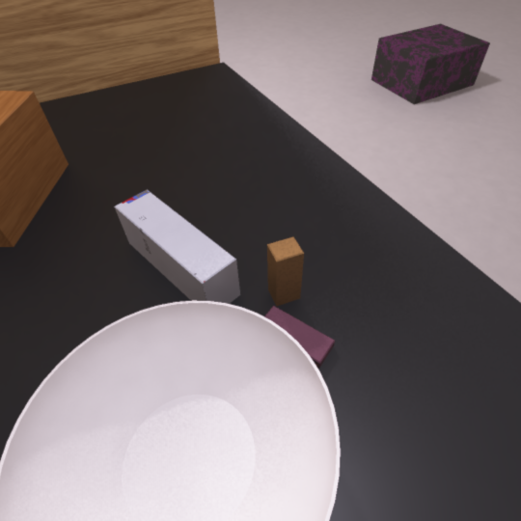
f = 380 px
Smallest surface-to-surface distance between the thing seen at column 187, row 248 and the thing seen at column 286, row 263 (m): 0.022
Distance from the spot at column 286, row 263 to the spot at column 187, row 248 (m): 0.071
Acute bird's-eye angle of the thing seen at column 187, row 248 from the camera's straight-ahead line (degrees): 42
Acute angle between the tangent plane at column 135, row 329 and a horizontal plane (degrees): 65
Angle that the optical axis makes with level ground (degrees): 48
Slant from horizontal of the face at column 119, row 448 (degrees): 30
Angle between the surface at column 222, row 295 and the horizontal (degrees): 90
